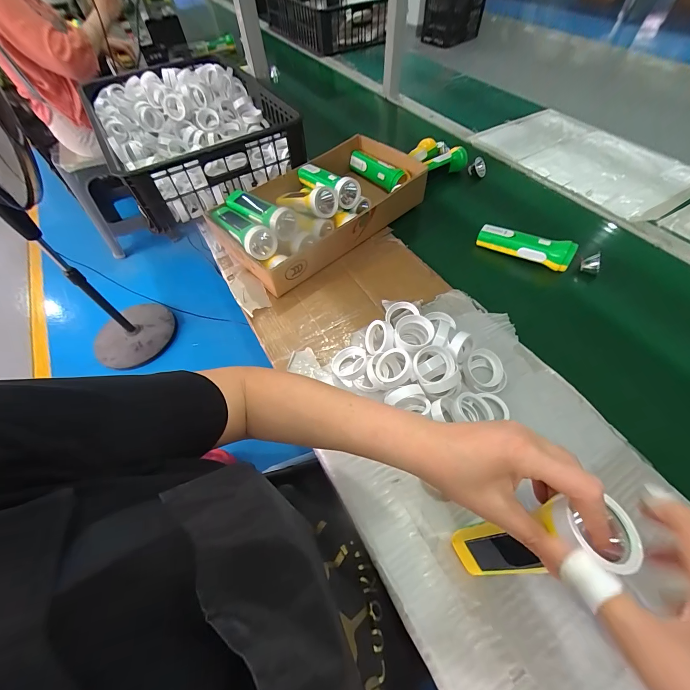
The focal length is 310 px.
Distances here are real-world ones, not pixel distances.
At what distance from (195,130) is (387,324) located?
742mm

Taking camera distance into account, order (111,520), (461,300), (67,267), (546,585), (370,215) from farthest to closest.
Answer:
(67,267) > (370,215) > (461,300) > (546,585) > (111,520)

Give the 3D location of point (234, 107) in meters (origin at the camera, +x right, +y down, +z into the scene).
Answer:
(-0.292, -0.627, 0.822)

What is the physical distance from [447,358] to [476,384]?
5.9 cm

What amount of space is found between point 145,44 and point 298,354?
5.035 feet

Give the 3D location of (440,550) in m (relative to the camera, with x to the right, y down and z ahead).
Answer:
(0.103, 0.224, 0.338)

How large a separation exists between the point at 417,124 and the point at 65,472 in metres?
1.27

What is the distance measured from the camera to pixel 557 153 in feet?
2.58

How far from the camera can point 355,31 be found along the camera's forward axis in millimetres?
1305

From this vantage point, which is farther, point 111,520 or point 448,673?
point 448,673

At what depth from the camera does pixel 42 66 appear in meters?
1.10

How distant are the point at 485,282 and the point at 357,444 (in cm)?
52.2

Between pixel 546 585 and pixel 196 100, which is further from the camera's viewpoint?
pixel 196 100

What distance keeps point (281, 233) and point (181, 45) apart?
1.16 m

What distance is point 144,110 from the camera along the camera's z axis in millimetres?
761

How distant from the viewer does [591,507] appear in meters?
0.20

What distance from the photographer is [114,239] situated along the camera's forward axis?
1802 millimetres

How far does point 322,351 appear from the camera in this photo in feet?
1.61

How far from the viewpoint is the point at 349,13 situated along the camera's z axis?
4.023 ft

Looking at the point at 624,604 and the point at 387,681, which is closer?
the point at 624,604

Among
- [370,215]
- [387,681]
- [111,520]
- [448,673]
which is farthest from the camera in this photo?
[370,215]

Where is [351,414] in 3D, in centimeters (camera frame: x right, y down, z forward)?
(0.6, 6.5, 29.0)

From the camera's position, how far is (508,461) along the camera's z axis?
220mm
